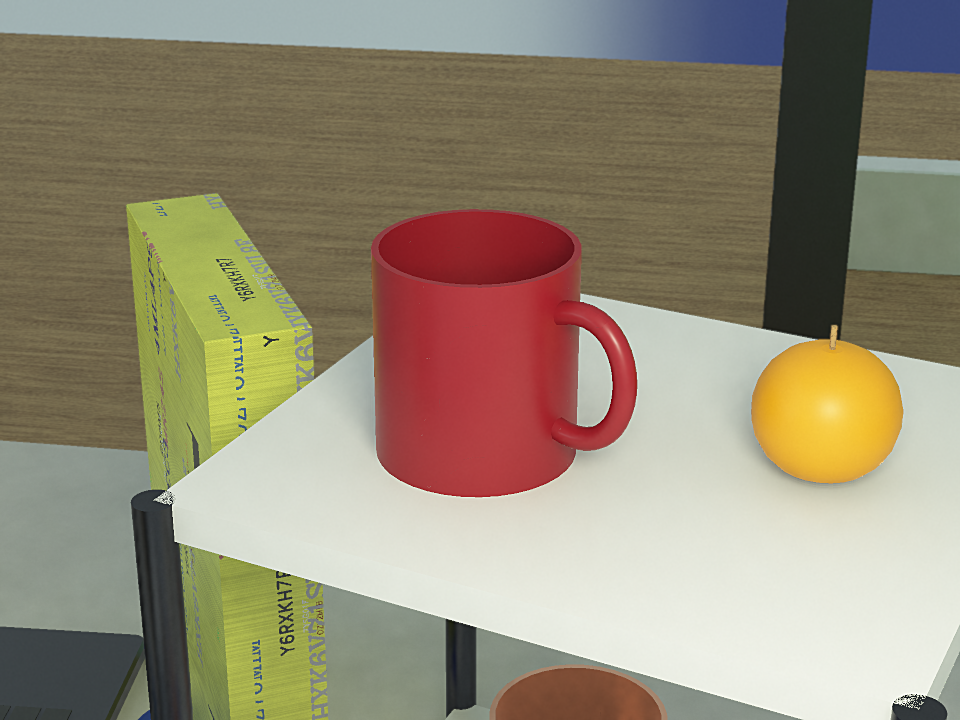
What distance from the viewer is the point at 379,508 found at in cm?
74.1

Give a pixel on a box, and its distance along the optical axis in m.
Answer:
(195, 405), 0.914 m

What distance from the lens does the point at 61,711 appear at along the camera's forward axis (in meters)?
1.09

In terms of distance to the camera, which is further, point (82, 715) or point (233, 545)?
point (82, 715)

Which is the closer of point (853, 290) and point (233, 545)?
point (233, 545)

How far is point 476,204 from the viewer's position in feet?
13.68

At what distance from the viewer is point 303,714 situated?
0.97 meters

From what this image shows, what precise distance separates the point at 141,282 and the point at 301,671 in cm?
23.8

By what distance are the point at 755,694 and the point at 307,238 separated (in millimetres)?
3386

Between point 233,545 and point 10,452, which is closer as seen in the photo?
point 233,545

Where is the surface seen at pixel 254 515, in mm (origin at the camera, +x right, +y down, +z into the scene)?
(-92, 63, 736)

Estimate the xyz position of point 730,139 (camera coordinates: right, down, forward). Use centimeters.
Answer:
(63.6, -56.0, 459.9)

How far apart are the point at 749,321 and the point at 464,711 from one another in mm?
2572

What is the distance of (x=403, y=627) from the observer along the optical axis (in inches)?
47.01

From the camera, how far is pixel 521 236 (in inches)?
30.89

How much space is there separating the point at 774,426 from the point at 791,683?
0.441ft

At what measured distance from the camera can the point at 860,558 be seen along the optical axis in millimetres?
707

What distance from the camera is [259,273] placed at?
0.94 m
